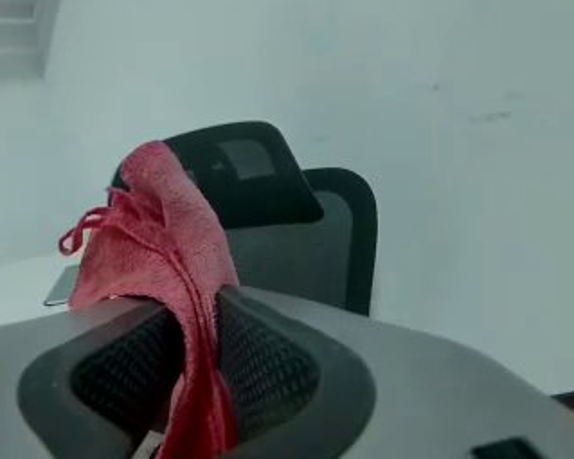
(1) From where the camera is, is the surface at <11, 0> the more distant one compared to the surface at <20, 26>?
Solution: no
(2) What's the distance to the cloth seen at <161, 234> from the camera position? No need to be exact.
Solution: 10 cm
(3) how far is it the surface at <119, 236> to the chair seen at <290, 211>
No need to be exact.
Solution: 34 cm
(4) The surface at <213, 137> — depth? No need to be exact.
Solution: 41 cm
